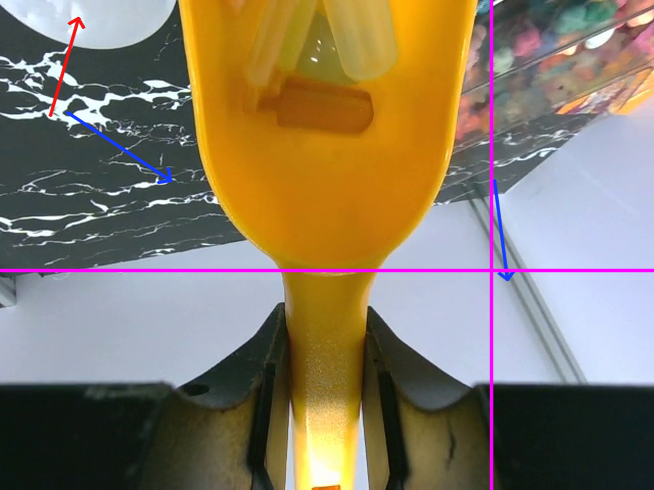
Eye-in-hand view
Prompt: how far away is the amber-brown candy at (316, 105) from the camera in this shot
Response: 91 millimeters

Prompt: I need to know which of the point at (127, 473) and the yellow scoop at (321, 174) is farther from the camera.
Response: the yellow scoop at (321, 174)

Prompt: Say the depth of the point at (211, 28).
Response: 81 millimeters

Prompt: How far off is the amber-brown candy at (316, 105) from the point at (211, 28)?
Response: 27 millimeters

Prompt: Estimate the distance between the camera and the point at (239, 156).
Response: 93 millimeters

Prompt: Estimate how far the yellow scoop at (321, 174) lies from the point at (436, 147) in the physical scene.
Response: 28 millimeters

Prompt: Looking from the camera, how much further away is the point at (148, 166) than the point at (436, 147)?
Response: 242 millimeters

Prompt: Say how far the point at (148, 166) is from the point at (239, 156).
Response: 282 millimeters

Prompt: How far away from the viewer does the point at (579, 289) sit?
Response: 617 millimeters

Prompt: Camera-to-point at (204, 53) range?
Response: 83 millimeters

